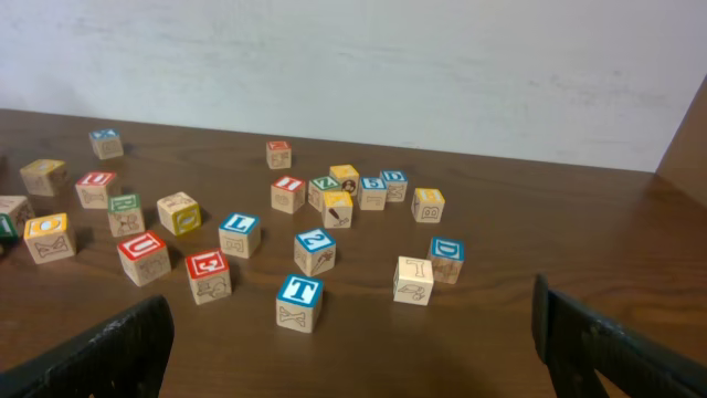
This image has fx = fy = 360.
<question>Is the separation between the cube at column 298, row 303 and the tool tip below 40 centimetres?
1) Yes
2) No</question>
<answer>1</answer>
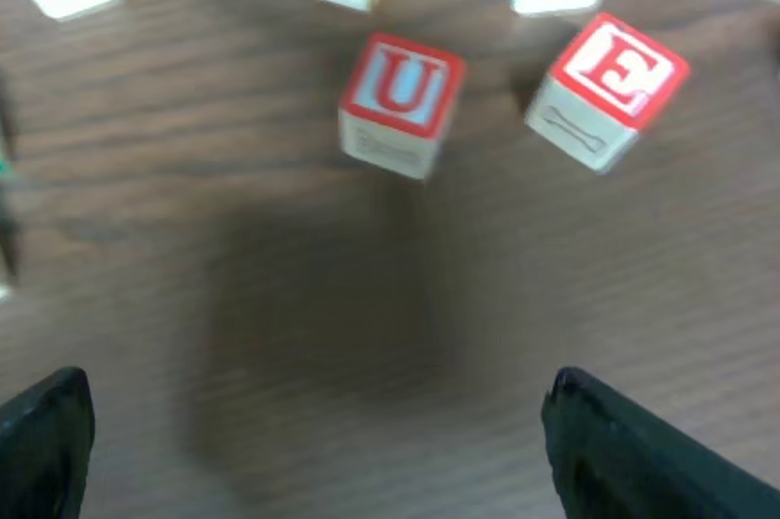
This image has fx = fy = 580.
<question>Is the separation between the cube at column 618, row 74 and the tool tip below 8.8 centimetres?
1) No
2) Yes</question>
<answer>1</answer>
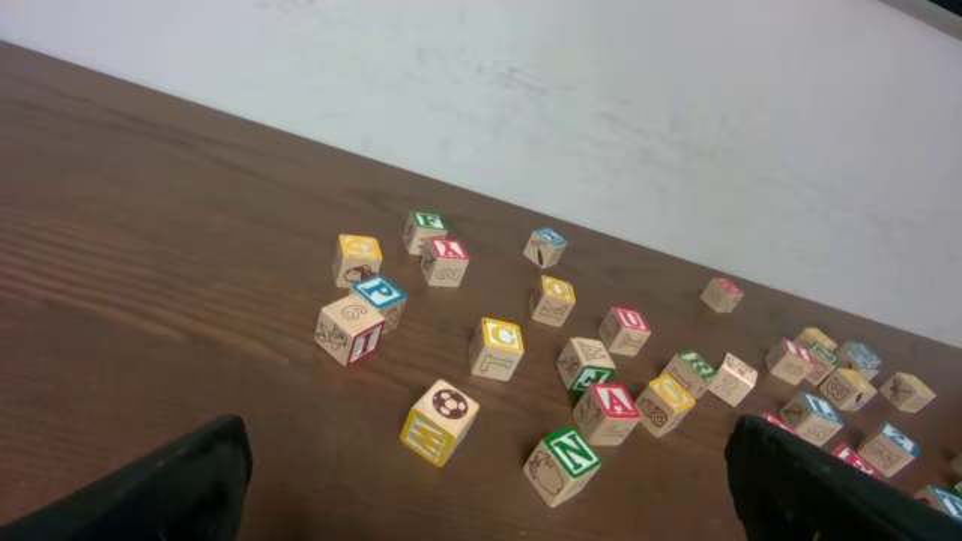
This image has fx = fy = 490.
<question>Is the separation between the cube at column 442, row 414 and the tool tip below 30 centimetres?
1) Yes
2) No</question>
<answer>1</answer>
